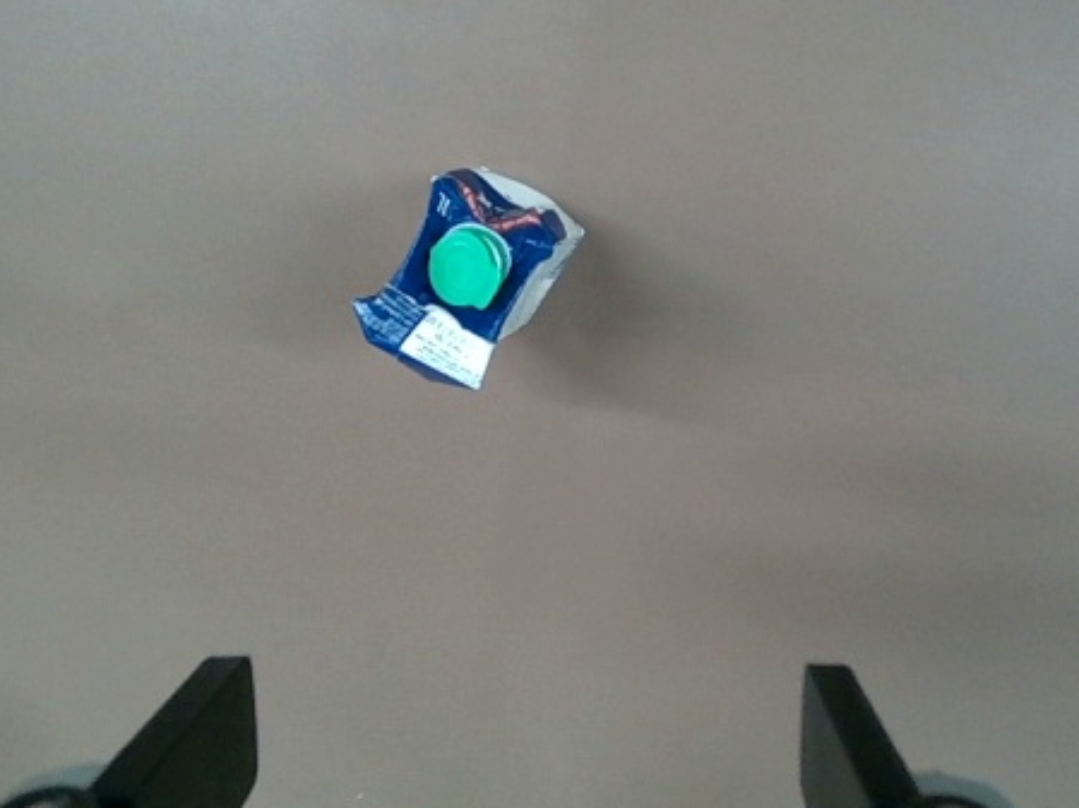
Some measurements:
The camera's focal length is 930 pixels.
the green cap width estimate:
3.4 cm
